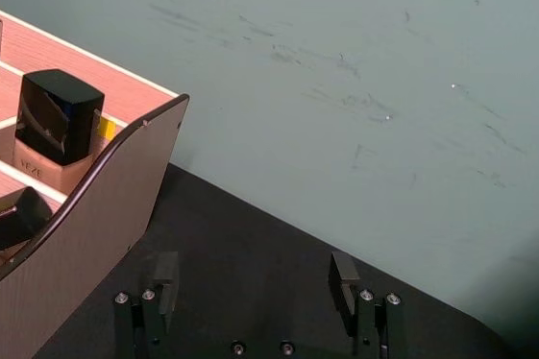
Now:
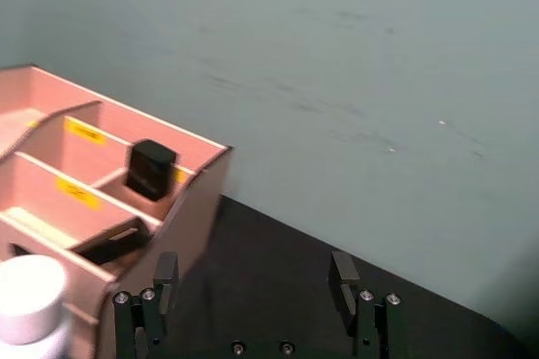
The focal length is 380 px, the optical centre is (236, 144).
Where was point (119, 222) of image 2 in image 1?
[0, 196]
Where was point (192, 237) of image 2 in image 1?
[125, 220]
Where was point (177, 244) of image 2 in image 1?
[98, 231]
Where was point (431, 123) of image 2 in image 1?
[440, 86]
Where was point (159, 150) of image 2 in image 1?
[71, 85]
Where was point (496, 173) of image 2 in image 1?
[509, 151]
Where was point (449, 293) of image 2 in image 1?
[432, 289]
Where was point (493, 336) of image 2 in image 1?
[484, 341]
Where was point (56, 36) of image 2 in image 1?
out of view
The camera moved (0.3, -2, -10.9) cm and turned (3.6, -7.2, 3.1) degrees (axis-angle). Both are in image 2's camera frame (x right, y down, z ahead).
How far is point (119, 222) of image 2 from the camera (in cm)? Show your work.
Same point in image 1: (0, 196)
Lens distortion: small
With the camera's turn undone = (0, 196) rotated by (-3.6, 7.2, -3.1) degrees = (63, 227)
Parallax in x = 63 - 119 = -56 px
Pixels from centre = 63 - 236 = -173 px
Depth = (focal length * move right - pixels from centre * move ahead) / parallax = (380 * 0.3 - (-173) * (-10.9)) / (-56) = (114 - 1885.7) / (-56) = -1771.7 / (-56) = 31.6 cm
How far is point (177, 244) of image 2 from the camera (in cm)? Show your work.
Same point in image 1: (98, 231)
Lens distortion: small
With the camera's turn undone = (98, 231) rotated by (-3.6, 7.2, -3.1) degrees = (153, 259)
Parallax in x = 153 - 177 = -24 px
Pixels from centre = 153 - 236 = -83 px
Depth = (focal length * move right - pixels from centre * move ahead) / parallax = (380 * 0.3 - (-83) * (-10.9)) / (-24) = (114 - 904.7) / (-24) = -790.7 / (-24) = 32.9 cm
